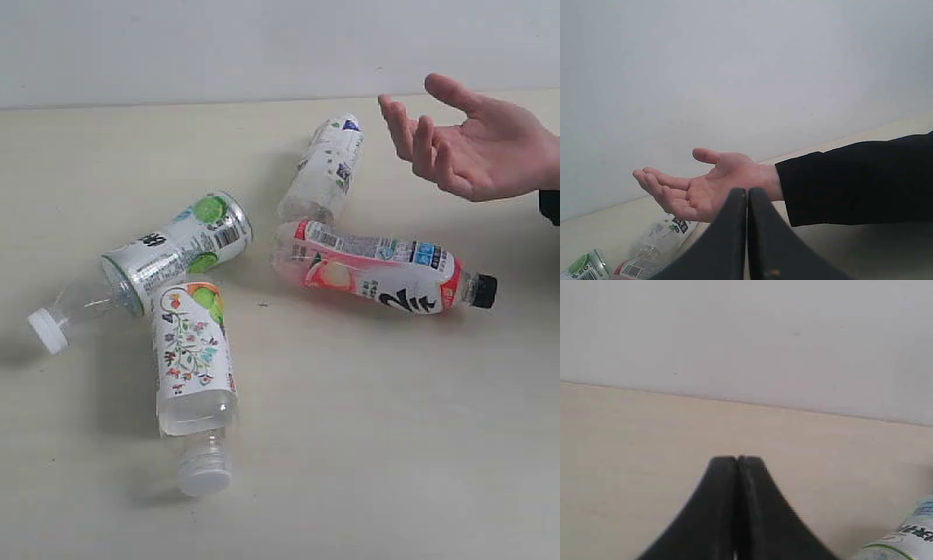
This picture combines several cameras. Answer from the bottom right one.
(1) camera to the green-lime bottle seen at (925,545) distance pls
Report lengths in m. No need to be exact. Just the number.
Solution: 0.38
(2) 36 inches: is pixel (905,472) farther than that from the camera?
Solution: nope
